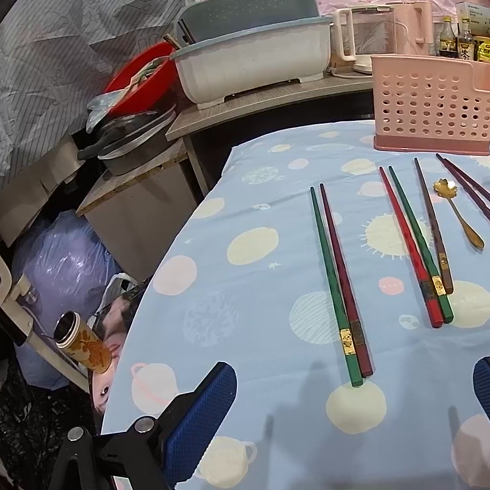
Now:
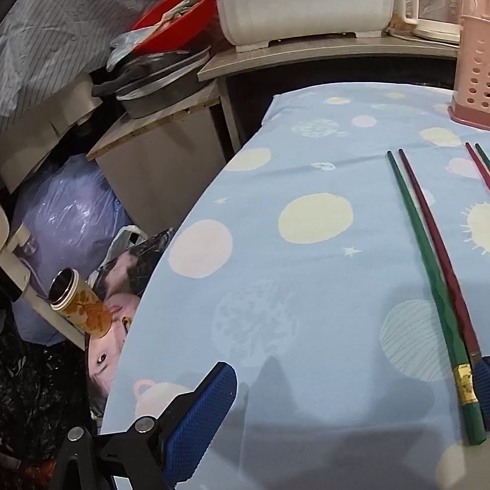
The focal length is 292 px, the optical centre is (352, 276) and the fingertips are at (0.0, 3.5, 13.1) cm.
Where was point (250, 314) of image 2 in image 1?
[208, 314]
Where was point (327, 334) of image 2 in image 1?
[255, 320]
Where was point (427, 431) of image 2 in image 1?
[319, 378]
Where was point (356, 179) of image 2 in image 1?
[285, 213]
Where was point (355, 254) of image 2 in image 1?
[277, 266]
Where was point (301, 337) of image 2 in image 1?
[239, 325]
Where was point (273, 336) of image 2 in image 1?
[221, 326]
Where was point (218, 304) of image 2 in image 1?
[187, 310]
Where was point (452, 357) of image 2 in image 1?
[338, 326]
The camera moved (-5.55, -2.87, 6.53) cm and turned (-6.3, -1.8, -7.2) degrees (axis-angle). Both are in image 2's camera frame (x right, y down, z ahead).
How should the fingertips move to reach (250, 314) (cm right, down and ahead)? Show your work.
Match in image 1: (208, 314)
Lens distortion: noticeable, but triangulation still works here
Without the rotation = (208, 314) rotated by (6.3, 1.8, 7.2) degrees = (218, 264)
Shift in y = 264 - 314 = -50 px
Pixels from centre = 264 - 276 = -12 px
Depth = (focal length * move down - pixels from centre * move ahead) / shift = (292 * (-2.87) - (-12) * 6.53) / (-50) = (-838.04 - (-78.36)) / (-50) = -759.68 / (-50) = 15.2 cm
Right of the camera: about -5.6 cm
Down from the camera: about 2.0 cm
From the fingertips = (right, down, depth) - fingertips = (-5.6, 2.0, 15.2) - (0.0, 3.5, 13.1) = (-5.6, -1.5, 2.1) cm
Is that point where the fingertips would close? no
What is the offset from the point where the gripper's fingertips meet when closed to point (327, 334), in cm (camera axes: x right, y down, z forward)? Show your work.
Match in image 1: (255, 320)
Lens distortion: too large to triangulate
Estimated depth: about 14.6 cm
Right of the camera = (x - centre x) * depth / focal length = (327 - 352) * 14.6 / 292 = -1.2 cm
Down from the camera = (y - centre y) * depth / focal length = (334 - 276) * 14.6 / 292 = 2.9 cm
From the fingertips = (right, down, depth) - fingertips = (-1.2, 2.9, 14.6) - (0.0, 3.5, 13.1) = (-1.2, -0.6, 1.5) cm
Is that point where the fingertips would close? no
